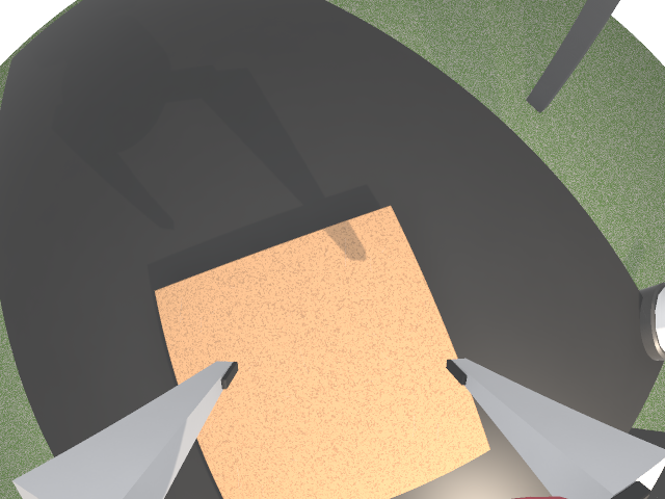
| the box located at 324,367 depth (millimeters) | 194 |
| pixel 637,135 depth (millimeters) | 1130 |
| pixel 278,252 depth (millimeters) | 219 |
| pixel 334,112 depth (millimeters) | 285 |
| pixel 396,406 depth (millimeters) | 185 |
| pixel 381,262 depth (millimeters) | 216 |
